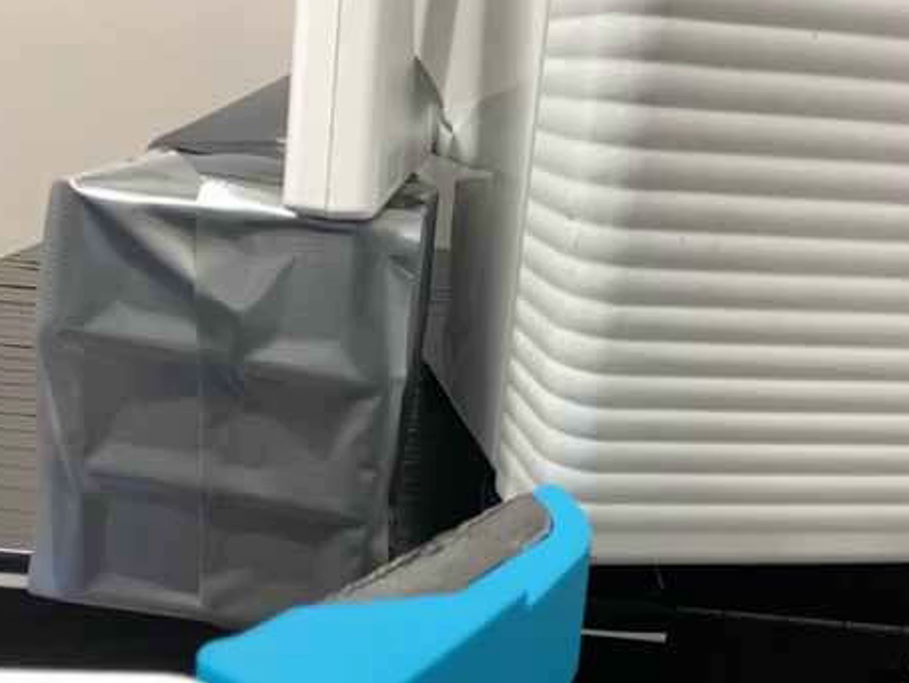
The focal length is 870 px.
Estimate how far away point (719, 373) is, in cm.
18.5
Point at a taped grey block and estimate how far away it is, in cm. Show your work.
Location: (227, 419)
Endpoints: (38, 368), (405, 406)
Apparent size = sqrt((405 - 38)^2 + (406 - 368)^2) = 369 px
Physical size ≈ 8.7 cm
Depth = focal length * physical size / apparent size = 870 * 8.7 / 369 = 20.5 cm
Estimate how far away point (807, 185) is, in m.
0.17
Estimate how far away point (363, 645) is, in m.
0.08
